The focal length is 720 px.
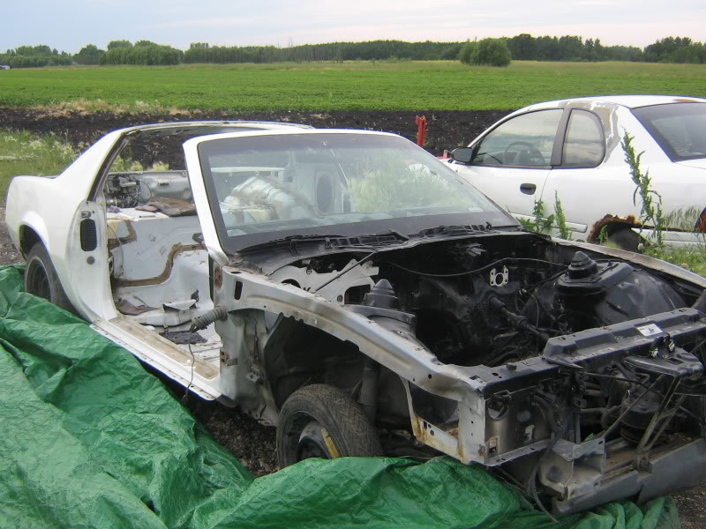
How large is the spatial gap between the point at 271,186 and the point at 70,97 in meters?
35.0

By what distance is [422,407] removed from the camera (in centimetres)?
255

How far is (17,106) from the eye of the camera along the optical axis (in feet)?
99.5

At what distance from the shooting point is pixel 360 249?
342 centimetres

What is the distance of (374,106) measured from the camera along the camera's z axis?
31.6 m

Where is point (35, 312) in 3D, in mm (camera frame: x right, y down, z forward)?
(-2101, 318, 4770)

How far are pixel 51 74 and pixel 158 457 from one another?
69.4 metres

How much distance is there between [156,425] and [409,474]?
142cm

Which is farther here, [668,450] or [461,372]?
[668,450]

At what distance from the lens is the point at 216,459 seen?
11.0 ft

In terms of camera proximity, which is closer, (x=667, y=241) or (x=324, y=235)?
(x=324, y=235)

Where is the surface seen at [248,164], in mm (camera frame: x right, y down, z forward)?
(-575, -551, 3963)

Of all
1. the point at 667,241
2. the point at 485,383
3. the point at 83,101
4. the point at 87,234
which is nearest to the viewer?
the point at 485,383

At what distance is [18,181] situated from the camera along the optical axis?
557 cm

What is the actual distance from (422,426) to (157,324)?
9.40ft

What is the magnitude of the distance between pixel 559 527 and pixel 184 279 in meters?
3.59

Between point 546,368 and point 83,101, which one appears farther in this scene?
point 83,101

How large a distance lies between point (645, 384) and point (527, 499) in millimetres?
596

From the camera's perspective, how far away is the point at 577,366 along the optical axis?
240 centimetres

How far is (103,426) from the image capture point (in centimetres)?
346

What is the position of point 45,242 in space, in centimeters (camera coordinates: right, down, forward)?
(-209, -15, 489)

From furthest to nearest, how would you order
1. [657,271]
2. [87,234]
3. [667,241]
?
[667,241] > [87,234] > [657,271]

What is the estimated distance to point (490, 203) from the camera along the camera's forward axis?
14.1 ft
